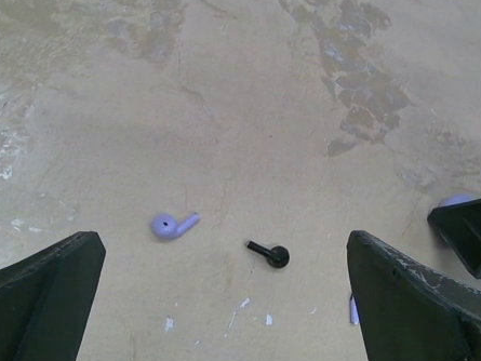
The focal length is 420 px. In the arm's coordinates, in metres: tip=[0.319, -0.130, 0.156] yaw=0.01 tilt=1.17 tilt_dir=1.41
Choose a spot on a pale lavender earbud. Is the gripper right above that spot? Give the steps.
Pale lavender earbud: pixel (164, 226)
Spot straight below the gripper: (145, 270)
Offset right in the picture ≈ 0.008 m
Offset up in the picture ≈ 0.027 m
Picture right, in the arm's axes = (cos(yaw), sin(yaw)) = (cos(0.01), sin(0.01)) = (1.000, 0.010)
Picture up, in the arm's axes = (-sin(yaw), cos(yaw)) = (-0.010, 1.000)
Move = offset right * picture right + offset up * picture up = 0.008 * (1.000, 0.010) + 0.027 * (-0.010, 1.000) = (0.008, 0.027) m
New position = tip + move = (0.319, -0.130) + (0.008, 0.027) = (0.327, -0.103) m
Distance to move = sqrt(0.008^2 + 0.027^2) = 0.028 m
Lined up (within 0.02 m)? 0.028 >= 0.02, so no
